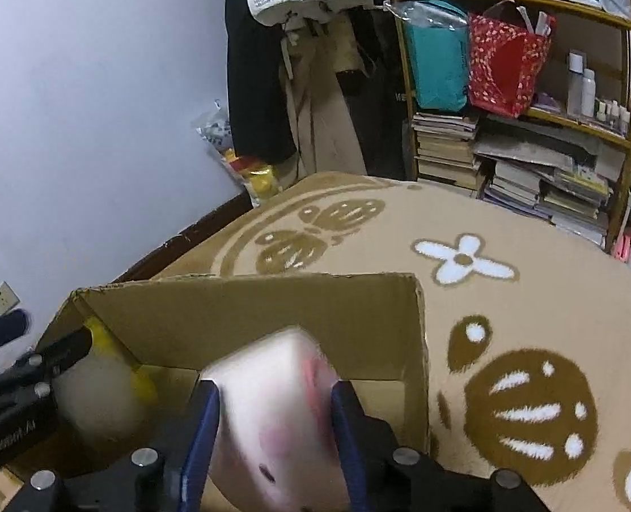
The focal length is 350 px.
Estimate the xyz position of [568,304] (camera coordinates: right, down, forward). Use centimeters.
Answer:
(24.6, 3.7, 26.9)

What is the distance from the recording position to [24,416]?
0.282 feet

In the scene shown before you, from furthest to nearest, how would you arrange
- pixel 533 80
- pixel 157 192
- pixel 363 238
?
pixel 157 192, pixel 533 80, pixel 363 238

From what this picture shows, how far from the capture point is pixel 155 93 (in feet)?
3.107

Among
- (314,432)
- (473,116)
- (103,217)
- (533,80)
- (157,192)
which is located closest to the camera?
(314,432)

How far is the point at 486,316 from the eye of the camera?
0.905 feet

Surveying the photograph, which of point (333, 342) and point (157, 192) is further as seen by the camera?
point (157, 192)

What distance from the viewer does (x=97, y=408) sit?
0.556 feet

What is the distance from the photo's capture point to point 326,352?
0.223m

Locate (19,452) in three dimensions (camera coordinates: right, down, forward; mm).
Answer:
(-110, 71, 79)

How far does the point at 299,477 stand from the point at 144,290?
16.0cm

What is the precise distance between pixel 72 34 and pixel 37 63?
133 mm

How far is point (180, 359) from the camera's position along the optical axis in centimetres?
26.4

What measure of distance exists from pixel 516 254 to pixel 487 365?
0.155m

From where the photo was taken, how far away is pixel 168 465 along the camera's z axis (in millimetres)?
63

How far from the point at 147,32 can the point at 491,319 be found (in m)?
1.164

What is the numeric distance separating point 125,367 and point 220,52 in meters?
1.176

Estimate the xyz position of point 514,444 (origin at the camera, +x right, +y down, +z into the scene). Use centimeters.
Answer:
(14.3, 12.2, 18.6)

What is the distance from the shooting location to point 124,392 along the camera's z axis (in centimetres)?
19.3

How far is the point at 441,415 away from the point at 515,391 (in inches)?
2.49

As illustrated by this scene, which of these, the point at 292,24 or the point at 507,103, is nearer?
the point at 507,103

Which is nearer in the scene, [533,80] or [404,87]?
[533,80]

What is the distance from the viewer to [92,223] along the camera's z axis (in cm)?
93.6
